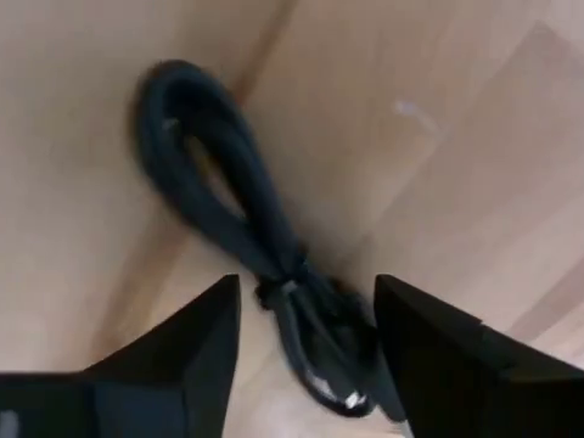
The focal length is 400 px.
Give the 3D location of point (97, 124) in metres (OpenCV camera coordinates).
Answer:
(-0.036, -0.018, 0.072)

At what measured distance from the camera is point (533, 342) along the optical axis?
0.150m

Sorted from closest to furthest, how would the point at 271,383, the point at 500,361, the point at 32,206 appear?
the point at 500,361, the point at 32,206, the point at 271,383

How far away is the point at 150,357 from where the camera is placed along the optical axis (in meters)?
0.060

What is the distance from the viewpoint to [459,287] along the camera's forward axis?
12.4 centimetres

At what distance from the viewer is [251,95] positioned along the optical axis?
0.075 m

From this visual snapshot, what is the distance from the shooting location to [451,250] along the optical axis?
113mm

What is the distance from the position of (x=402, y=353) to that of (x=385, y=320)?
11mm

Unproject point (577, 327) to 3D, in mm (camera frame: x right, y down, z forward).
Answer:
(106, 40, 149)

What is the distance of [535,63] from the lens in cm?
8.6

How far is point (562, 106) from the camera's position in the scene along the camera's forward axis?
93mm

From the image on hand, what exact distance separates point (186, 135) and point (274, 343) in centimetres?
7.0

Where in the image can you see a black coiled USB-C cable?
[242,208]

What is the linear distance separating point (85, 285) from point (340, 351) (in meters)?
0.068

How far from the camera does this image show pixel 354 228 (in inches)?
4.03

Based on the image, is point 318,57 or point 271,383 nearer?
point 318,57

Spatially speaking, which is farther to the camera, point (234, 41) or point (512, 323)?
point (512, 323)

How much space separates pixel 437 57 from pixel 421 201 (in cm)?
3.5
